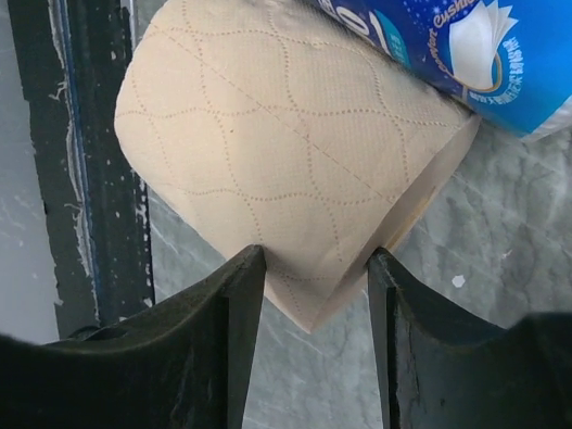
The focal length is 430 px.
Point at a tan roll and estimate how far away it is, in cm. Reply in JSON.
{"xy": [287, 140], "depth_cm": 13.7}
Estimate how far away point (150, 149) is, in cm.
15.4
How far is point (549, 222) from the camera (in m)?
0.20
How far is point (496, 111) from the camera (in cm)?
12.1
